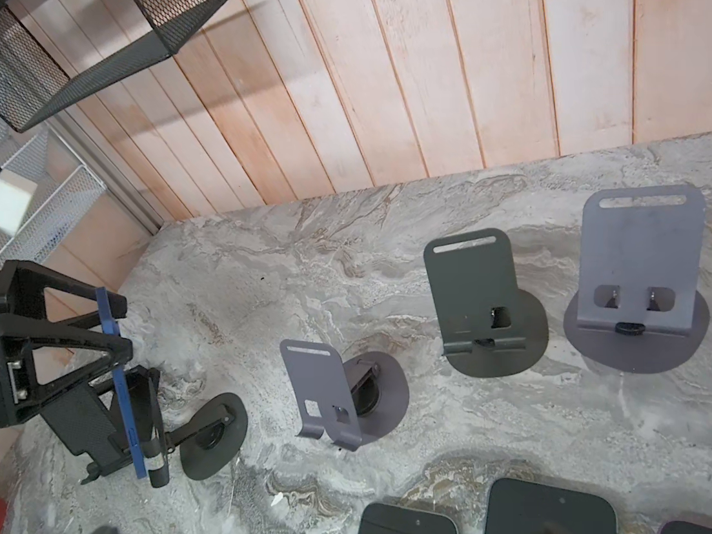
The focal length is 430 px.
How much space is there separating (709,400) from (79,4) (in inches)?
29.83

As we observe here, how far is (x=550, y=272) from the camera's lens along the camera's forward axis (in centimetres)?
38.6

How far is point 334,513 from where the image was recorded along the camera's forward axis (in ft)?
1.072

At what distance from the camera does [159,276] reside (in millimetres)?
697

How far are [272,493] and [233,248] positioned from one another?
0.373 metres

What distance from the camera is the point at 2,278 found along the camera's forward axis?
266 mm

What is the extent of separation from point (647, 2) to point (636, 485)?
349 millimetres

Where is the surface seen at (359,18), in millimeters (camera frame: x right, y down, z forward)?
(1, -237, 470)

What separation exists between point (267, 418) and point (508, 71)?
1.306 ft

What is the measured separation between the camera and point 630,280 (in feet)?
0.920

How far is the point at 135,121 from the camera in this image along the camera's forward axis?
691 millimetres

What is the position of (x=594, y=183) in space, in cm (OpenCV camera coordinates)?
(22.0, -7.0, 42.6)

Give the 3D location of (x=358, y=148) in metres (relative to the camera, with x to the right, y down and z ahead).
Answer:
(0.000, -0.141, 0.580)

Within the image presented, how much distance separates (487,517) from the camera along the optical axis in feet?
0.909

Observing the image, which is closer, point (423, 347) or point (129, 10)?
point (423, 347)

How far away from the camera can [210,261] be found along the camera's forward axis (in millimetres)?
651

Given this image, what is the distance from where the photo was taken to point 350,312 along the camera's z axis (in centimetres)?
45.6

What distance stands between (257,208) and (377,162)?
21.9cm

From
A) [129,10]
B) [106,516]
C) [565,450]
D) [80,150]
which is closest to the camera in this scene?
[565,450]

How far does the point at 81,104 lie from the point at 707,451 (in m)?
0.861

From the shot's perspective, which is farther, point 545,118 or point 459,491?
point 545,118

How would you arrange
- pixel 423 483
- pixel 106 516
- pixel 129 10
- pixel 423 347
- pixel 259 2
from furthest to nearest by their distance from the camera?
1. pixel 129 10
2. pixel 259 2
3. pixel 106 516
4. pixel 423 347
5. pixel 423 483

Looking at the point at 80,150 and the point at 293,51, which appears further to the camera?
the point at 80,150
